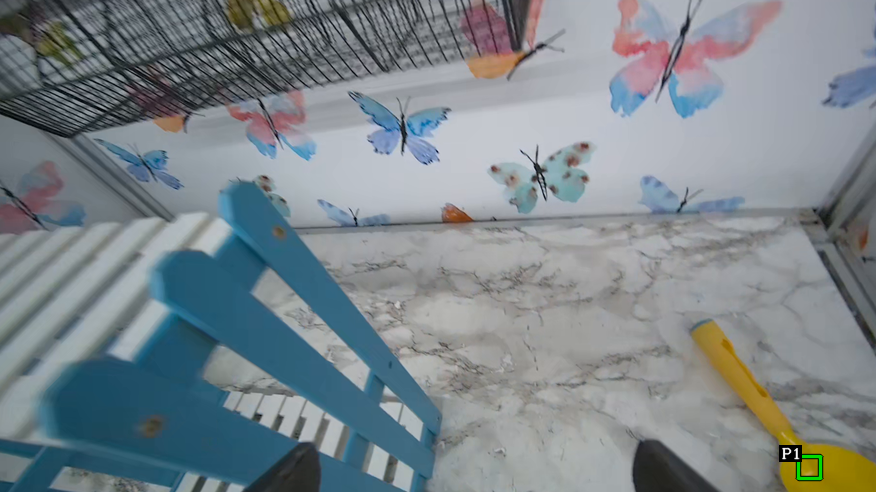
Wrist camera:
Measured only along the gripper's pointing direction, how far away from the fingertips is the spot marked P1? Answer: 110 millimetres
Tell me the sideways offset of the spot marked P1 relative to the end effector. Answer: Right: 271 millimetres
